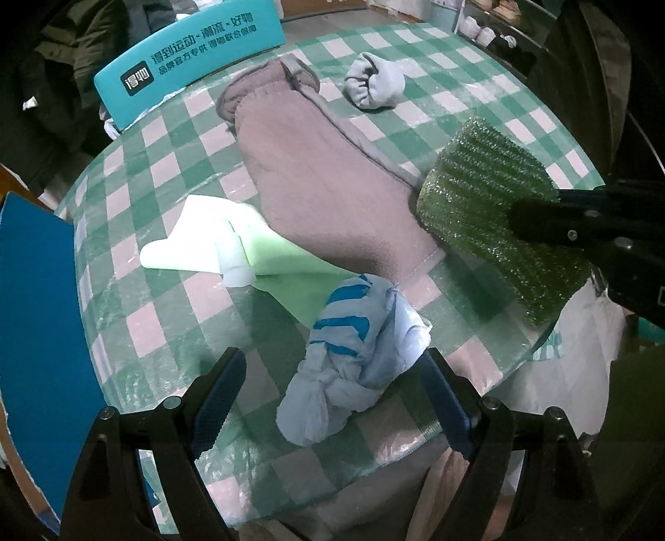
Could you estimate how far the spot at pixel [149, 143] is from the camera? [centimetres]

Estimated at 19.6 centimetres.

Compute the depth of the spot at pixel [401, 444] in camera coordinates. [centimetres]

About 11.9 centimetres.

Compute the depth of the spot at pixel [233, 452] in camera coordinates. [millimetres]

130 millimetres.

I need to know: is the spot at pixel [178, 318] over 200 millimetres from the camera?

no

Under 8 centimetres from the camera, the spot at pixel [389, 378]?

no

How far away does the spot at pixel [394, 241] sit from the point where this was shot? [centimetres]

Around 15.1 centimetres.

